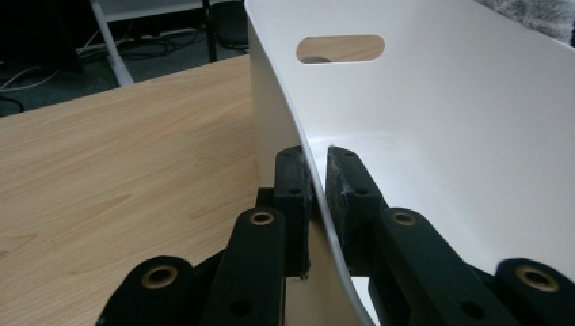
Taking depth into account, the spot at [217, 218] and the spot at [478, 107] are 24cm apart.
Taking depth into account, the spot at [487, 128] and the spot at [195, 61] are 174cm apart.
Taking depth into account, the spot at [502, 242] and the spot at [195, 295] are 26cm apart.
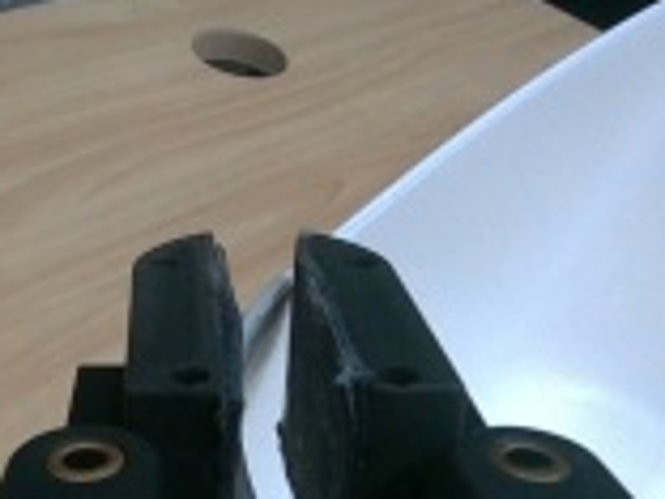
Taking depth into account, the spot at [2, 454] and the spot at [509, 496] are 21cm apart.
Taking depth into account, the spot at [351, 292] and the spot at [415, 420] are 2cm apart.
Taking depth into account, the spot at [338, 215] and the spot at [628, 270] are 13cm apart.
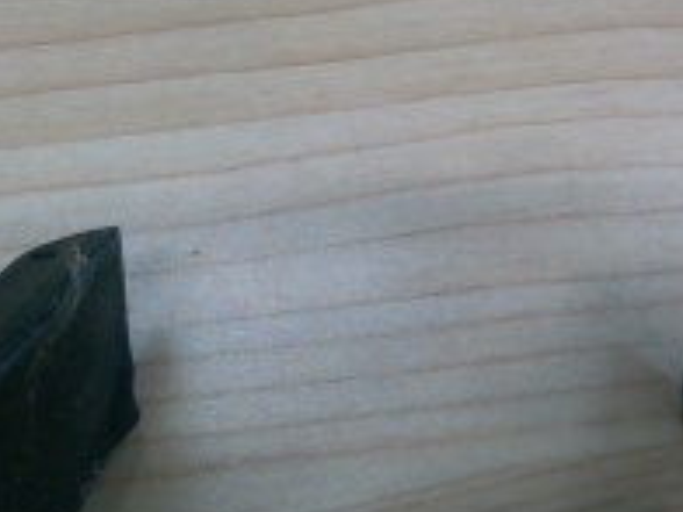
Taking depth into account, the spot at [175, 350] and the spot at [311, 36] are 6cm apart.
Taking depth into account, the spot at [151, 458] and the spot at [22, 249] are 4cm apart.
Taking depth into account, the spot at [304, 329] and the spot at [405, 245] are 2cm apart.
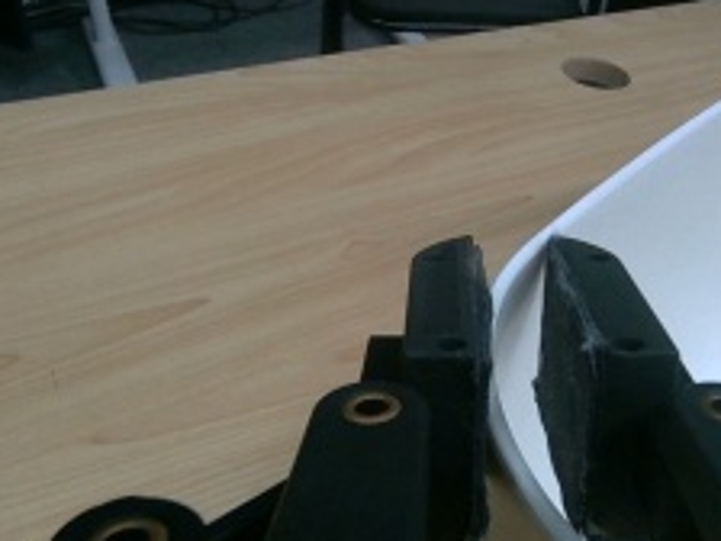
Taking depth into account, the spot at [197, 342] and the spot at [481, 410] are 22cm apart.
Taking depth into account, the spot at [365, 188] and the spot at [204, 397] are 15cm apart.
Taking depth into account, the spot at [30, 375] and the spot at [651, 33] are 51cm apart.
